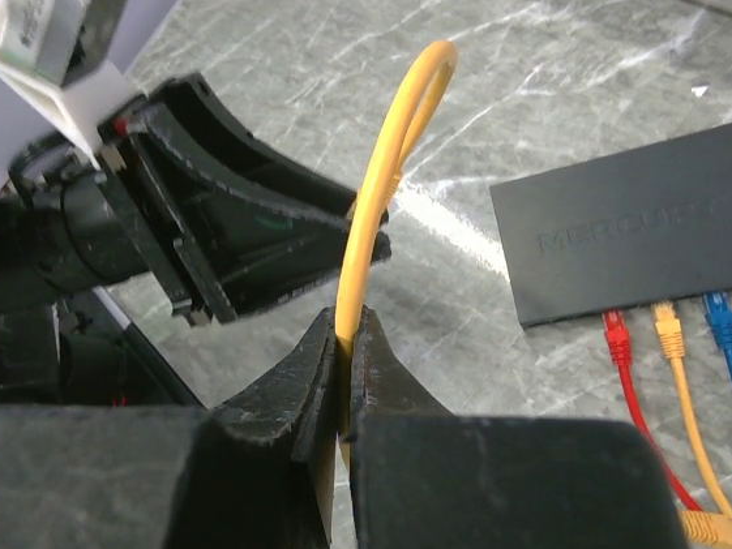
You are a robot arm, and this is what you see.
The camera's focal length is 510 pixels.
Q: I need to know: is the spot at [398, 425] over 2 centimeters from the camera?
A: Yep.
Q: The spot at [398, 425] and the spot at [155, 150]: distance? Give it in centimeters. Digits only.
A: 19.3
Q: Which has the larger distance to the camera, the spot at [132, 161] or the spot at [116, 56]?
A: spot at [116, 56]
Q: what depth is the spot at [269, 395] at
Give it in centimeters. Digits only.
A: 8.5
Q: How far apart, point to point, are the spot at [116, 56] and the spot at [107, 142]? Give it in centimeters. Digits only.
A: 48.2
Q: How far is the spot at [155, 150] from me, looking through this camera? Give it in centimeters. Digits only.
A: 19.8
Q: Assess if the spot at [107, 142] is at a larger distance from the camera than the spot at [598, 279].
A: Nope.
